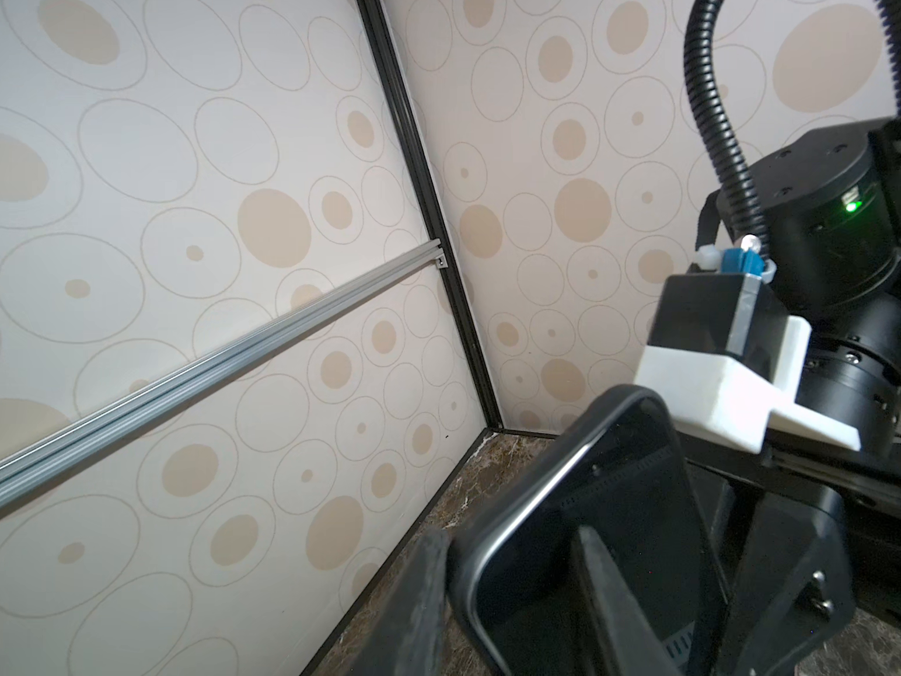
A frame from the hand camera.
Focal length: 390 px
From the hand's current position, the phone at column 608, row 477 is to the right.
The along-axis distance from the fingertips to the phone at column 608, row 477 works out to 0.5 inches.
